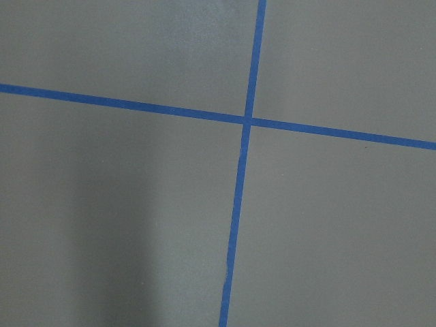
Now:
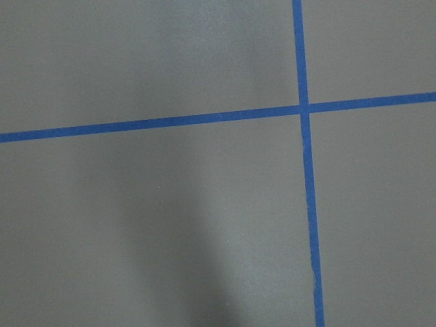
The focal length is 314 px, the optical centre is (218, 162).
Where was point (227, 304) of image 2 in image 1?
[142, 283]
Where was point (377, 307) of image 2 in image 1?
[276, 308]
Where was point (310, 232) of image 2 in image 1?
[231, 230]
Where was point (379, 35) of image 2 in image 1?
[319, 75]
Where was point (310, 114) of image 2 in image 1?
[252, 127]
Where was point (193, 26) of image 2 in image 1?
[167, 28]
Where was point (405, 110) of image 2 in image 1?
[329, 141]
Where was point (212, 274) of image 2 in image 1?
[135, 252]
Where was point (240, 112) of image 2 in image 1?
[192, 111]
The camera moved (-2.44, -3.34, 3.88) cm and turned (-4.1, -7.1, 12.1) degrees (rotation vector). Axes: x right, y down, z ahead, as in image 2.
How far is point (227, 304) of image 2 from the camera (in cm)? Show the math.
Match in image 1: (142, 283)
Lens distortion: small
Corrected for the turn = (142, 283) rotated by (4.1, 7.1, -12.1) degrees = (207, 265)
Parallax in y = 265 - 304 = -39 px
Pixels from centre = 265 - 162 = 103 px
Depth = (focal length * move down - pixels from centre * move ahead) / parallax = (314 * (-3.34) - 103 * 3.88) / (-39) = (-1048.76 - 399.64) / (-39) = -1448.4 / (-39) = 37.1 cm
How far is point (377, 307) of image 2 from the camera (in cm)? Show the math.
Match in image 1: (276, 308)
Lens distortion: small
Corrected for the turn = (276, 308) rotated by (4.1, 7.1, -12.1) degrees = (342, 267)
Parallax in y = 267 - 307 = -40 px
Pixels from centre = 267 - 162 = 105 px
Depth = (focal length * move down - pixels from centre * move ahead) / parallax = (314 * (-3.34) - 105 * 3.88) / (-40) = (-1048.76 - 407.4) / (-40) = -1456.16 / (-40) = 36.4 cm
